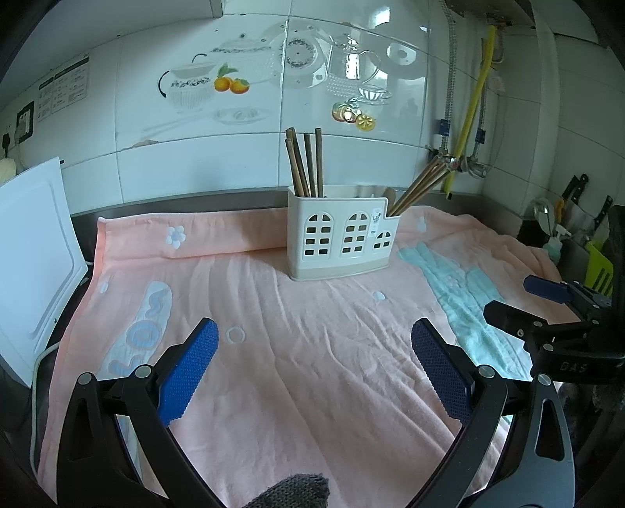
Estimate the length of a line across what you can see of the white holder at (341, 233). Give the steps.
Real span ≈ 15.5 cm
Edge pixels: (343, 185), (343, 276)
Span in pixels = 276 - 185 = 91 px
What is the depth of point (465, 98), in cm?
45.2
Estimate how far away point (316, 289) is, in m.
0.377
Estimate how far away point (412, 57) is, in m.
0.373
